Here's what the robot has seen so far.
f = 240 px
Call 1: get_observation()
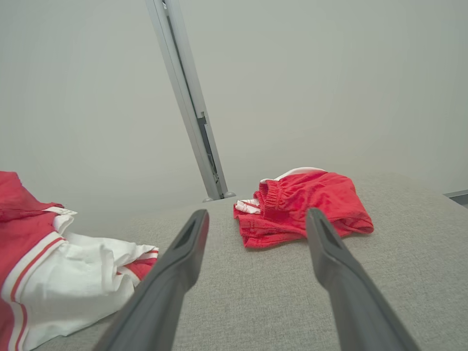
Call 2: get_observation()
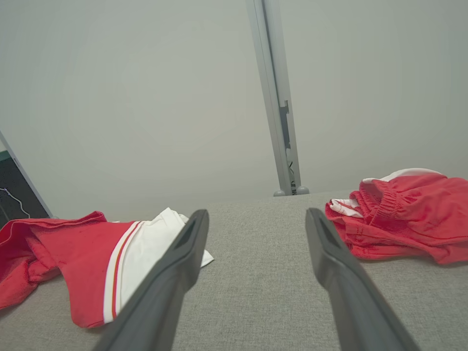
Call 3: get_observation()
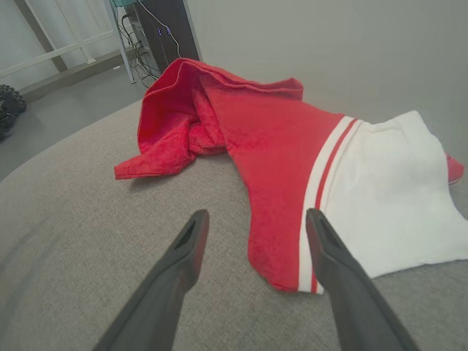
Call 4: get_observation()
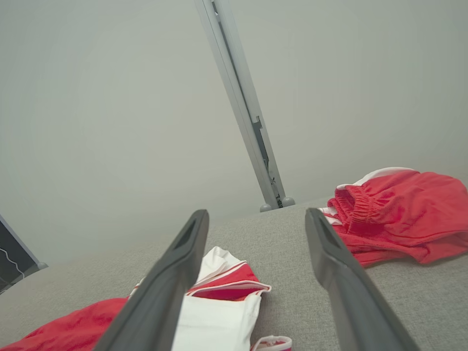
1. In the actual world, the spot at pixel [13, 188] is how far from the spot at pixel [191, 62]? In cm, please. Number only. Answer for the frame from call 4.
76.7
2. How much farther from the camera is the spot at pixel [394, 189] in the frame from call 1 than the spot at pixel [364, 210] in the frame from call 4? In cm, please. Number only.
14.3
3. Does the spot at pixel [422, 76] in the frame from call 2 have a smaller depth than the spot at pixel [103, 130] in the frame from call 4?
Yes.
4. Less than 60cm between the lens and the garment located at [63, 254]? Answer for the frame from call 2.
Yes.
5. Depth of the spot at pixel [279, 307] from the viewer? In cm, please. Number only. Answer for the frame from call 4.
23.5
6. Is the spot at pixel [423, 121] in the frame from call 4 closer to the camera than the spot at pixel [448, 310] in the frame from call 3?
No.
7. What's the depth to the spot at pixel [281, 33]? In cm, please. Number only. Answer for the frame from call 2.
57.9
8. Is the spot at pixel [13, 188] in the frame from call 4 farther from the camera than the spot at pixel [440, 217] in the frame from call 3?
Yes.
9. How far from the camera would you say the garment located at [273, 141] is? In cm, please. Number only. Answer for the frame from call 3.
21.7
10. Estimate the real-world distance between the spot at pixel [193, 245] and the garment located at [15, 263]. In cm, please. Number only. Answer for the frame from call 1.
23.7
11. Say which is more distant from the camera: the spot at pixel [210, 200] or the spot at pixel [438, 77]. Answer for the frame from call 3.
spot at pixel [438, 77]
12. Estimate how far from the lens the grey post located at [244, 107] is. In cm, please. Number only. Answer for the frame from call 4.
65.1
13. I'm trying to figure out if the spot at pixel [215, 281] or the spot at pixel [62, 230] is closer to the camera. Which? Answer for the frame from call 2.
spot at pixel [215, 281]
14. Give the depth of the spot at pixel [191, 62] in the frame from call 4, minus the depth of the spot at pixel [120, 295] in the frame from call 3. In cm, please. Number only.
44.2
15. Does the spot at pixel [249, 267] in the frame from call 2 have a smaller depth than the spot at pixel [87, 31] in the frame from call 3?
Yes.
